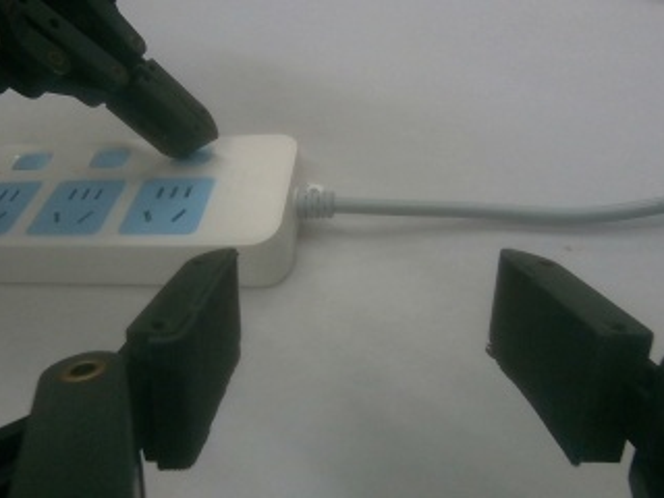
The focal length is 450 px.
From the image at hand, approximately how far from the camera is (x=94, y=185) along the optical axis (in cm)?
20.0

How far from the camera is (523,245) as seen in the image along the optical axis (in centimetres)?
19.4

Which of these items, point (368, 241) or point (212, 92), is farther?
point (212, 92)

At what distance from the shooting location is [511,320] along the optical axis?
0.307 feet

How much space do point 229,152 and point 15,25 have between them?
8.8cm

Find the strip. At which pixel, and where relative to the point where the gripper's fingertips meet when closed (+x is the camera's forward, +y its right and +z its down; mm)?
[250,196], offset (74, -41, -28)

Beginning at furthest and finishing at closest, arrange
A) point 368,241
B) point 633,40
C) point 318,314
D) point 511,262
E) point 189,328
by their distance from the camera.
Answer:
1. point 633,40
2. point 368,241
3. point 318,314
4. point 511,262
5. point 189,328

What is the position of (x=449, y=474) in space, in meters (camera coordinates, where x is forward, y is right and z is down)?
(0.141, 0.037, 0.071)

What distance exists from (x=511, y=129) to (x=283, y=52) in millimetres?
169

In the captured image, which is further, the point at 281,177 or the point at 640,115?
the point at 640,115

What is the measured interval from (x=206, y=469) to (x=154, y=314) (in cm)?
10.0

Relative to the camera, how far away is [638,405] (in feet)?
0.226

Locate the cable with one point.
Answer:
[550, 210]

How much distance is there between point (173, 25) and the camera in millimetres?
361

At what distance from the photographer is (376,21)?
1.097 ft

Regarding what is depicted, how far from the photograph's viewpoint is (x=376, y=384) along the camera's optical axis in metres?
0.161

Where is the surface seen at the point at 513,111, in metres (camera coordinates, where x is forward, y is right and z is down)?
(0.253, 0.102, -0.077)

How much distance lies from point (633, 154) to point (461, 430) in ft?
0.548

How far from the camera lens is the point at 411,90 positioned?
275mm
